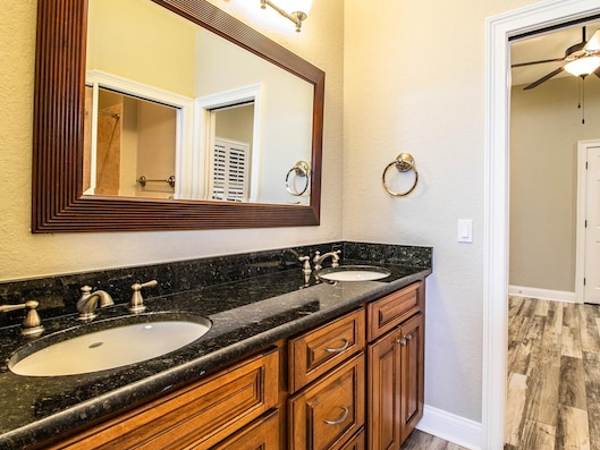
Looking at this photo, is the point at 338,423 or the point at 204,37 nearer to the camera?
the point at 338,423

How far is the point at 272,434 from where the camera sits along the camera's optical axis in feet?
3.01

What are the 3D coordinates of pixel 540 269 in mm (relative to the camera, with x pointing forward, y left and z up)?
(4481, -3256, -597)

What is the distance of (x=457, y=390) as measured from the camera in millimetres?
1777

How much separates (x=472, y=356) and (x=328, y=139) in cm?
145

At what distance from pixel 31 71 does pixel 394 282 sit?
139cm

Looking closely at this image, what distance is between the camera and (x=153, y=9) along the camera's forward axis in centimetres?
122

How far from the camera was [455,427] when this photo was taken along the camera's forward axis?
1770 mm

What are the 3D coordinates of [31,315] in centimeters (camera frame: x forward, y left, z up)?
(89, 66, -22)

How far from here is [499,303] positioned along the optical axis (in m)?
1.64

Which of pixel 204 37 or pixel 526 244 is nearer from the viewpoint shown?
pixel 204 37

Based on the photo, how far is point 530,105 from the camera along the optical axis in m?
4.47

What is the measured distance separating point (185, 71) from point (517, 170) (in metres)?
4.76

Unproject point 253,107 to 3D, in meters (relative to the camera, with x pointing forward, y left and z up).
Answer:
(1.63, 0.22, 0.56)

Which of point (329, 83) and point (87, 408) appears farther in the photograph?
point (329, 83)

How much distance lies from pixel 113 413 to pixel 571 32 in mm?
4327

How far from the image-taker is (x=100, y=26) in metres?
1.08

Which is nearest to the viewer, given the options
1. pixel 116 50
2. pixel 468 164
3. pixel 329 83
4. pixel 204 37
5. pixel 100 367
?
pixel 100 367

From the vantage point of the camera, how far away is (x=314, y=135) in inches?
77.4

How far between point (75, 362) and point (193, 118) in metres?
0.90

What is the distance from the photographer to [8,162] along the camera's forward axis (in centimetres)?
93

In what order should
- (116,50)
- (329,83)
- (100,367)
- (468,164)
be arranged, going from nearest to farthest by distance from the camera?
(100,367), (116,50), (468,164), (329,83)

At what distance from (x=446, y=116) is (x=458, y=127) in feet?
0.32
